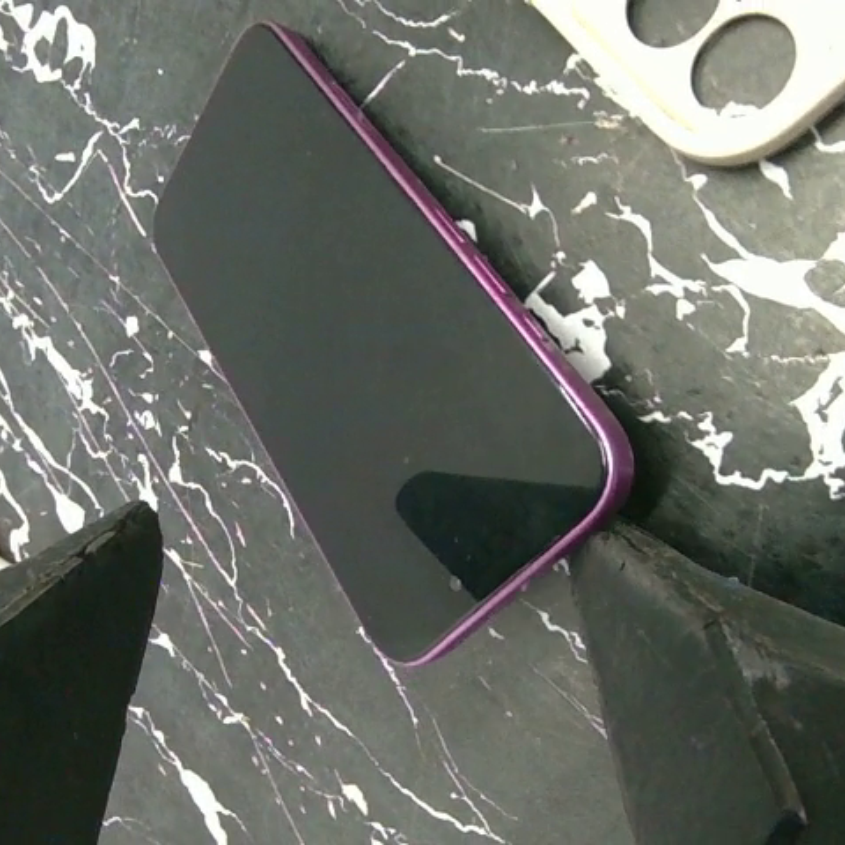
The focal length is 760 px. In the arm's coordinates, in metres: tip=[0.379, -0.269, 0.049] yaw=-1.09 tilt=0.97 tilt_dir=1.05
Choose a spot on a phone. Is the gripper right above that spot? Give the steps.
Phone: pixel (442, 439)
Spot straight below the gripper: (397, 510)
Error right in the image ≈ 0.011 m
Error up in the image ≈ 0.015 m
Image right, in the arm's axes = (cos(yaw), sin(yaw)) = (cos(-1.09), sin(-1.09)) = (0.462, -0.887)
Image up, in the arm's axes = (-sin(yaw), cos(yaw)) = (0.887, 0.462)
Move = error right · image right + error up · image up = 0.011 · (0.462, -0.887) + 0.015 · (0.887, 0.462) = (0.018, -0.003) m
Target = tip + move = (0.379, -0.269) + (0.018, -0.003) = (0.397, -0.272) m
Length of the move = √(0.018² + (-0.003)²) = 0.018 m
Lined up (within 0.02 m)? 0.018 < 0.02, so yes
